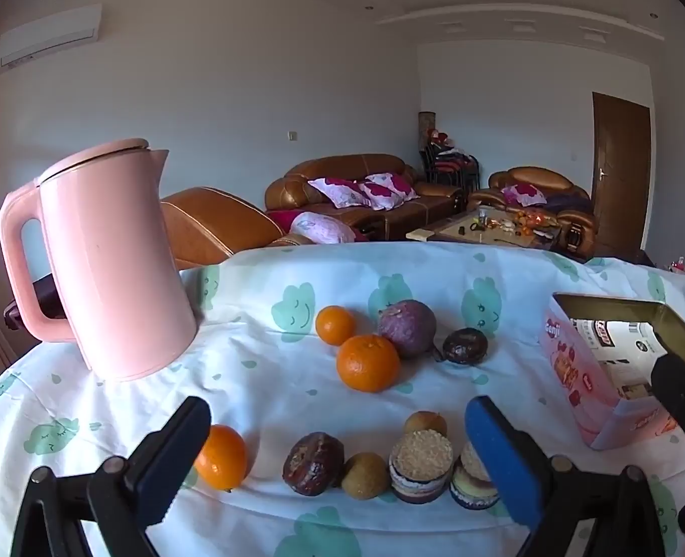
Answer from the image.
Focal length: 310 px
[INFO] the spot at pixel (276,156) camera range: 257 centimeters
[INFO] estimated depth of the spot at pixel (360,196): 239 centimeters
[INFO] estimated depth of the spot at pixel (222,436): 15 centimeters
